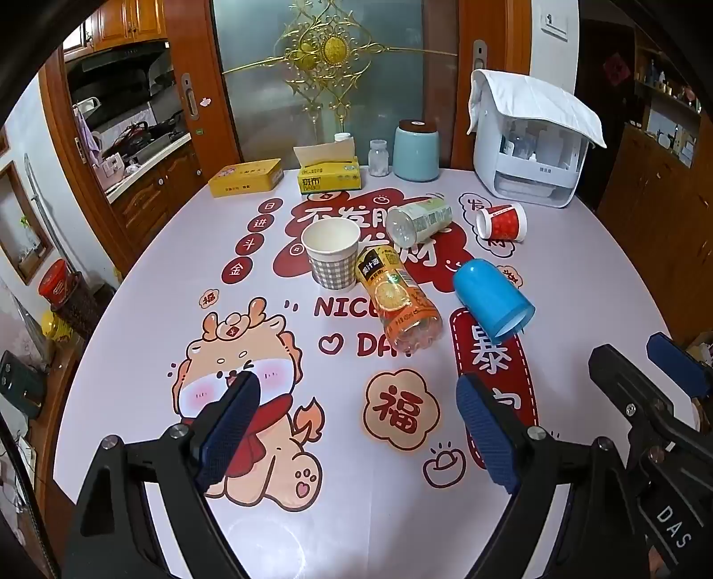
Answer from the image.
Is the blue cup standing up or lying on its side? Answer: Lying on its side
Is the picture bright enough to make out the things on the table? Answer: Yes, it's brightly lit
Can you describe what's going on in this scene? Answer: A table with a cartoon-printed cover holds several cups, an orange drink bottle and a clear bottle, some of them tipped over, with yellow boxes and a white container towards the back. Black and blue gripper jaws reach in from the bottom and right edges. Behind the table are a frosted glass door with a gold ornament and a kitchen with wooden cabinets.
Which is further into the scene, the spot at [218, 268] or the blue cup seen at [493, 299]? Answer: The spot at [218, 268].
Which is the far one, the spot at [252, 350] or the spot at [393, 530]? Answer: The spot at [252, 350].
